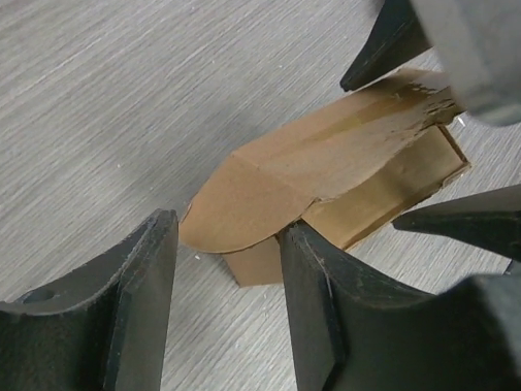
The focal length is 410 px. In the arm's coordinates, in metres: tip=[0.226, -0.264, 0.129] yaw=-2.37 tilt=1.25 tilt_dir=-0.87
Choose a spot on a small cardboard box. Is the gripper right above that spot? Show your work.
Small cardboard box: pixel (343, 169)
Going straight down, the gripper lands at: (226, 224)
Gap right in the picture ≈ 0.039 m
Gap up in the picture ≈ 0.017 m
Picture right, in the arm's axes = (cos(yaw), sin(yaw)) = (cos(-2.37), sin(-2.37)) = (-0.717, -0.697)
Picture up, in the arm's axes = (-sin(yaw), cos(yaw)) = (0.697, -0.717)
Move = gap right × picture right + gap up × picture up = 0.039 × (-0.717, -0.697) + 0.017 × (0.697, -0.717) = (-0.016, -0.039) m
Target = tip + move = (0.226, -0.264) + (-0.016, -0.039) = (0.210, -0.303) m
Distance to move = √((-0.016)² + (-0.039)²) = 0.042 m
Lined up (within 0.02 m)? 0.042 ≥ 0.02, so no
